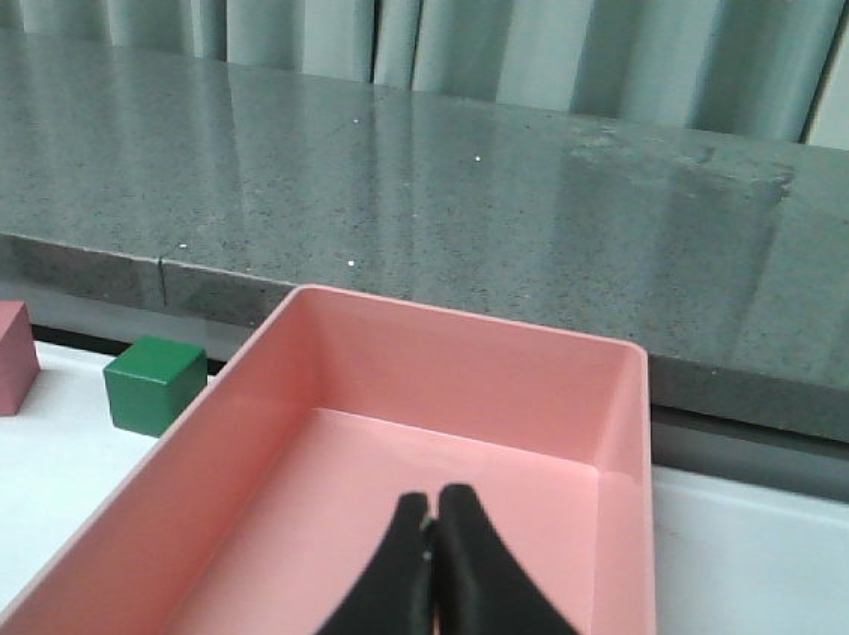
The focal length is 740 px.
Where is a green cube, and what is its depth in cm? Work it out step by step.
Pixel: (160, 374)
Endpoints: (143, 432), (162, 340)
Apparent size = sqrt((162 - 143)^2 + (432 - 340)^2) = 94 px
Actual size: about 6.6 cm
Depth = focal length * actual size / apparent size = 740 * 6.6 / 94 = 52.0 cm
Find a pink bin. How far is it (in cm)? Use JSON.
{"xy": [203, 574], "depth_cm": 41.3}
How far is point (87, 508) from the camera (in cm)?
45.7
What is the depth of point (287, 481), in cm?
48.2
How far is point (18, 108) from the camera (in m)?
0.817
